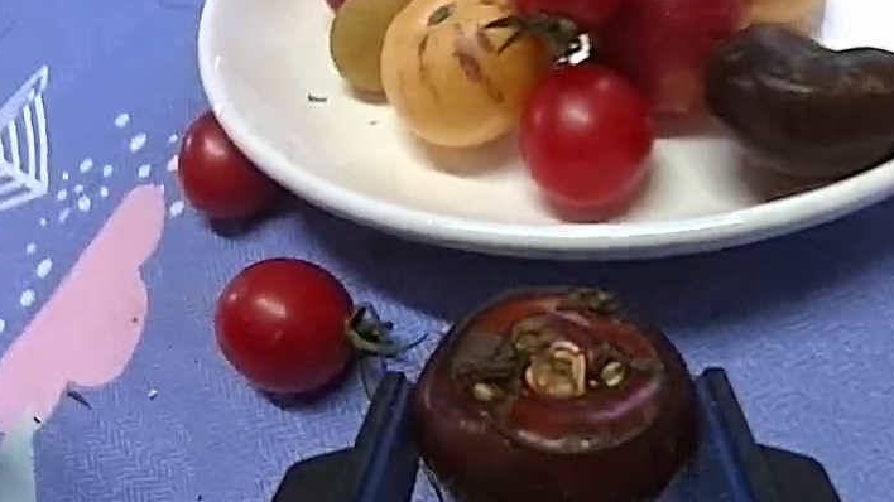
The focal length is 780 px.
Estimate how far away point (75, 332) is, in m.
0.19
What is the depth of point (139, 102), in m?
0.25
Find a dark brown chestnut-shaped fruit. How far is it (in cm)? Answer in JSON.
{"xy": [557, 408], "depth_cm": 10.4}
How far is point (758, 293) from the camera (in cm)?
16.1
